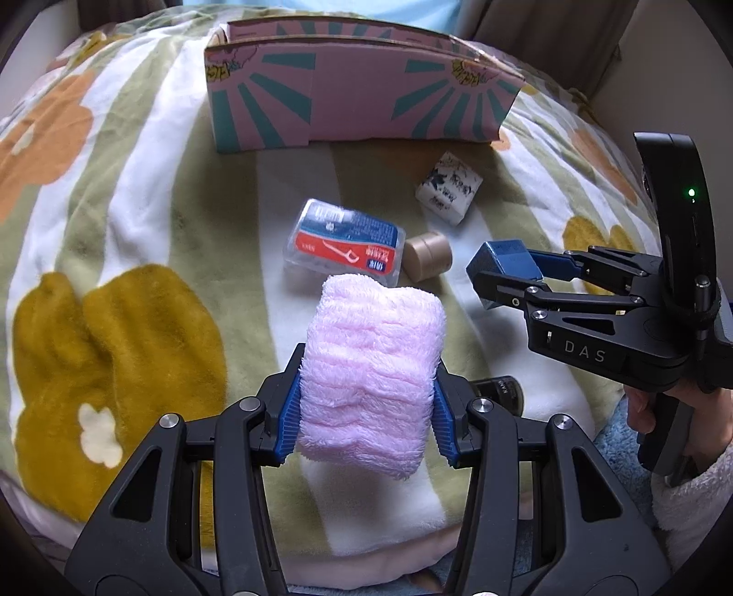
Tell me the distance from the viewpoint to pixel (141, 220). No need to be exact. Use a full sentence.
Pixel (141, 220) sits 17 cm from the camera.
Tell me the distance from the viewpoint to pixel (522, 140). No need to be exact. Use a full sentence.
Pixel (522, 140) sits 33 cm from the camera.
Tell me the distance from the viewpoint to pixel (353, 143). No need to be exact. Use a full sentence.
Pixel (353, 143) sits 24 cm from the camera.
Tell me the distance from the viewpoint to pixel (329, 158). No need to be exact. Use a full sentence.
Pixel (329, 158) sits 23 cm from the camera.
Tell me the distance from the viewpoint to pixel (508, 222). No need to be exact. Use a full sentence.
Pixel (508, 222) sits 26 cm from the camera.
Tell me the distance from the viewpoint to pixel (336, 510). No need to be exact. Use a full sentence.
Pixel (336, 510) sits 12 cm from the camera.
